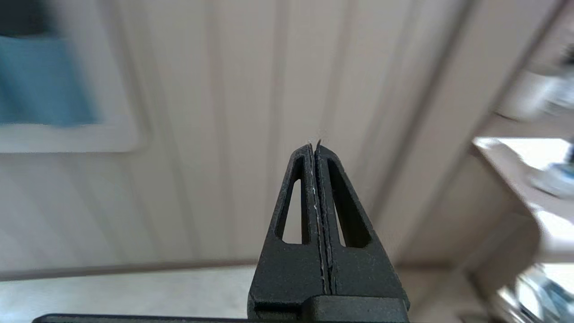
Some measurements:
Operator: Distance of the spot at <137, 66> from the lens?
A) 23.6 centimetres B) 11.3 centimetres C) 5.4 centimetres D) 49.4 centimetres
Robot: D
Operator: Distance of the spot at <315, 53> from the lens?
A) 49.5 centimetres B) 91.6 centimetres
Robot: A
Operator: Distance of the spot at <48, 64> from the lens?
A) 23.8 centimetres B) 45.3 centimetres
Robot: B
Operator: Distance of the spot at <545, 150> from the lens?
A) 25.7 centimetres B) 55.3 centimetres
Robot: B
